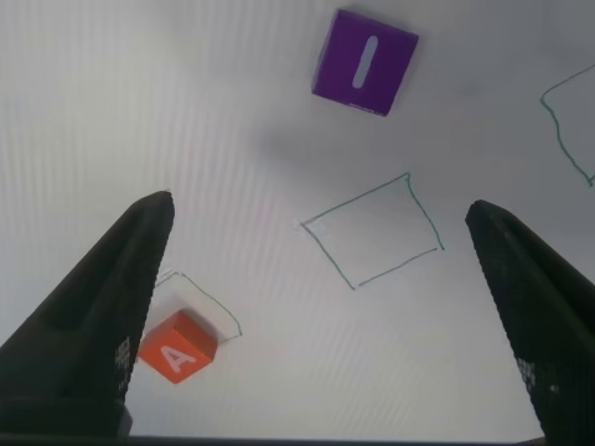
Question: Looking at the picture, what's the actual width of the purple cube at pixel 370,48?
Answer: 2.9 cm

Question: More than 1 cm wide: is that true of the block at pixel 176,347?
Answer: yes

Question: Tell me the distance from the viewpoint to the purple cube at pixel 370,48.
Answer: 13.9 cm

